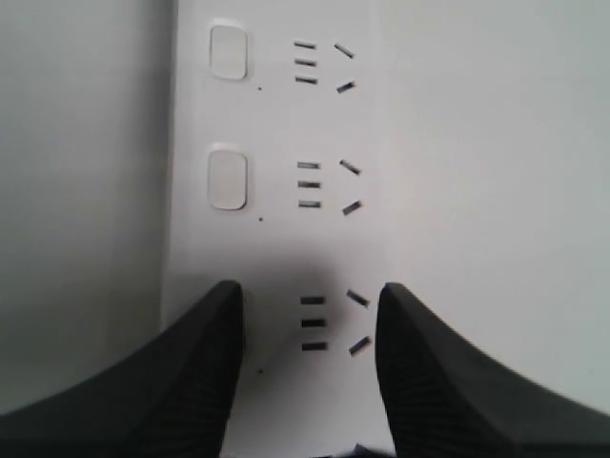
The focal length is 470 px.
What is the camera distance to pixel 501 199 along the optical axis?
0.210 metres

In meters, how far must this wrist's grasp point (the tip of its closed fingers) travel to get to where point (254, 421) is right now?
0.028

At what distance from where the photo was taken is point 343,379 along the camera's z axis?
0.454ft

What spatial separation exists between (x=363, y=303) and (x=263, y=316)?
32 millimetres

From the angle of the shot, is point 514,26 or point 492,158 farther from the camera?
point 514,26

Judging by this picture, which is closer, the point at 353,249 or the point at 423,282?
the point at 353,249

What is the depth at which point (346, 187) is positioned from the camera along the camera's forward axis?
5.94 inches

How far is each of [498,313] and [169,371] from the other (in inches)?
6.31

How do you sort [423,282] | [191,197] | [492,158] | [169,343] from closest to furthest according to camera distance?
[169,343], [191,197], [423,282], [492,158]

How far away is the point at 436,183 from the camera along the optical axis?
0.200 metres

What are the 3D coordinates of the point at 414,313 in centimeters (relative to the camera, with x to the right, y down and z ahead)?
(2.3, 2.2, 9.9)

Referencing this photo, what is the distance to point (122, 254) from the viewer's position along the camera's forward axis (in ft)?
0.498

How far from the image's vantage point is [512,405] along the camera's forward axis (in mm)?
65

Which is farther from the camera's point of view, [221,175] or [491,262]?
[491,262]

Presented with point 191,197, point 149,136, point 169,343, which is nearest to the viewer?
point 169,343

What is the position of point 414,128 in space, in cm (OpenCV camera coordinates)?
(4.7, -3.5, 20.2)

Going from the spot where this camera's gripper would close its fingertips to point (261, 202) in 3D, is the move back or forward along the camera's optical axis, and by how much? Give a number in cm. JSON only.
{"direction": "forward", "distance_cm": 2.0}

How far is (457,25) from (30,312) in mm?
210

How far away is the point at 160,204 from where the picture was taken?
159 millimetres

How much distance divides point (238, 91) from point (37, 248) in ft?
0.255

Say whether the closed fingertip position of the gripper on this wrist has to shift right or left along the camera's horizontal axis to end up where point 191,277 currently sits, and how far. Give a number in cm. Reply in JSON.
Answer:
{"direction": "left", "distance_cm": 3.3}

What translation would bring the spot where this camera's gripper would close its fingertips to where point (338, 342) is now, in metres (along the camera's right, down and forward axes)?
(0.009, 0.006, 0.020)

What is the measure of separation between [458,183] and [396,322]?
0.394 feet

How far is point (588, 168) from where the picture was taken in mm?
233

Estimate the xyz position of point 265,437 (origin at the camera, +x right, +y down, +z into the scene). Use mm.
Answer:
(-10, 61, 127)

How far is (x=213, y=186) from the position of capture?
0.447 ft

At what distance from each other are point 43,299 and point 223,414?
0.243 feet
